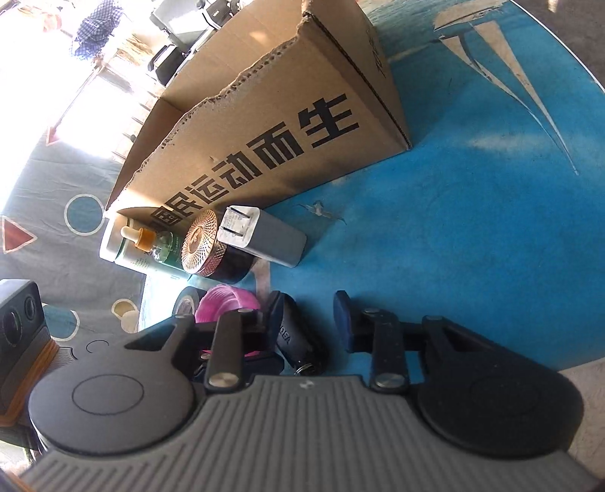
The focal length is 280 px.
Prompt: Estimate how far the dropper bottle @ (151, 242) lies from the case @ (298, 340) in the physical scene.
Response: 18.3 centimetres

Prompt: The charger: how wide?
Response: 2.9 centimetres

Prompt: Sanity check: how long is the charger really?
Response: 6.5 centimetres

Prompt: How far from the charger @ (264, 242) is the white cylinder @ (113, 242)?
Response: 18.0 centimetres

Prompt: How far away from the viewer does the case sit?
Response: 15.3 centimetres

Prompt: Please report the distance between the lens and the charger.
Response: 18.6 centimetres

